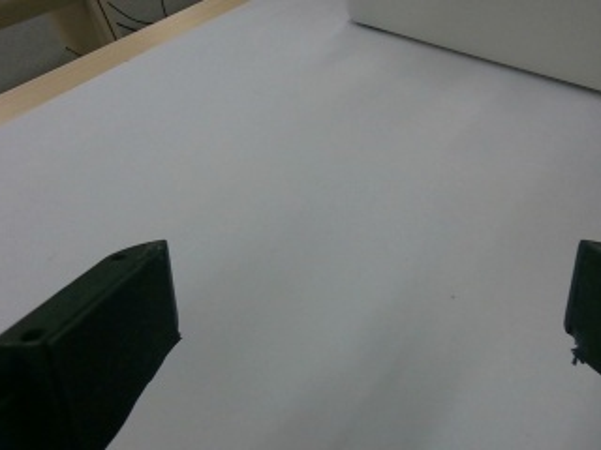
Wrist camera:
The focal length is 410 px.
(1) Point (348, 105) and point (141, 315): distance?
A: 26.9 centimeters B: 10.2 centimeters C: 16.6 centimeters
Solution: A
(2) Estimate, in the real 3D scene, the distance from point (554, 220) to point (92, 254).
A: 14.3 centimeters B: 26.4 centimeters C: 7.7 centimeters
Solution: B
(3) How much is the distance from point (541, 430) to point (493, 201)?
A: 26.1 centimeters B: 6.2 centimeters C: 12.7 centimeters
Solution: C
